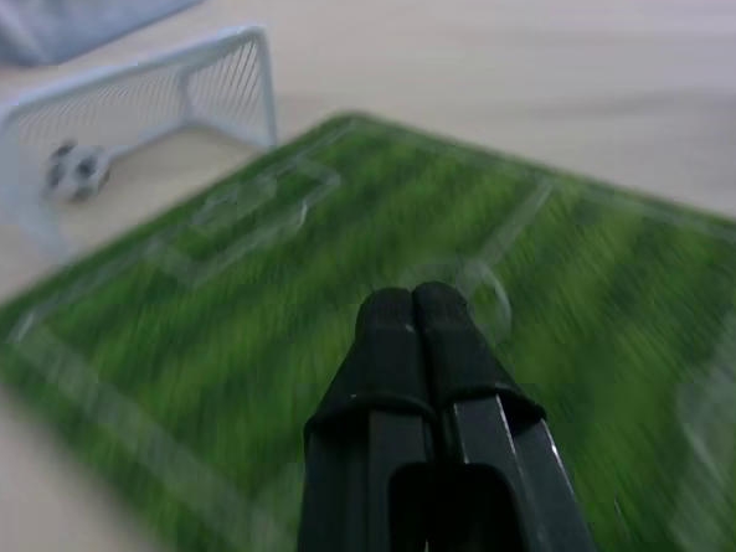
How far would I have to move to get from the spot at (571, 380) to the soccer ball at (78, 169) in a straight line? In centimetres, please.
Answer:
Around 23.6 centimetres.
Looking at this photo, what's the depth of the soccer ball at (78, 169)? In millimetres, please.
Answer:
Around 237 millimetres.
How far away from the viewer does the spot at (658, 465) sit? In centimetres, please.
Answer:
Around 11.2 centimetres.
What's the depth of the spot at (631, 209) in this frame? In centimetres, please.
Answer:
Around 19.1 centimetres.
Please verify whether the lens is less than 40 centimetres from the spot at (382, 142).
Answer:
Yes.
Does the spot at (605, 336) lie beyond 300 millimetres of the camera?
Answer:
No.
